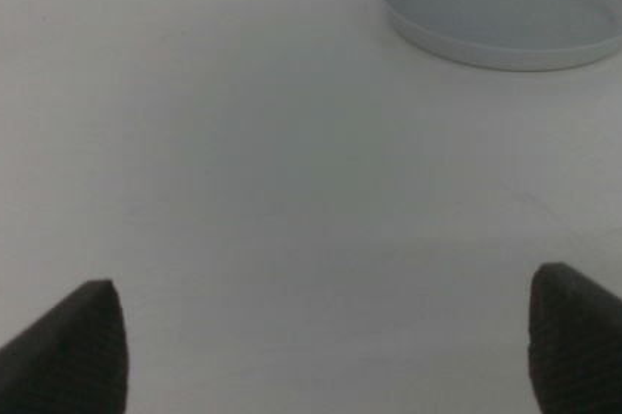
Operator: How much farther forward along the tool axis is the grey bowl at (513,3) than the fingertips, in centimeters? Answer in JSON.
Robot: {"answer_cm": 40.5}
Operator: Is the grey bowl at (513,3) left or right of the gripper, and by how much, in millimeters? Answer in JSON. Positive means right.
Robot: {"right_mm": 148}
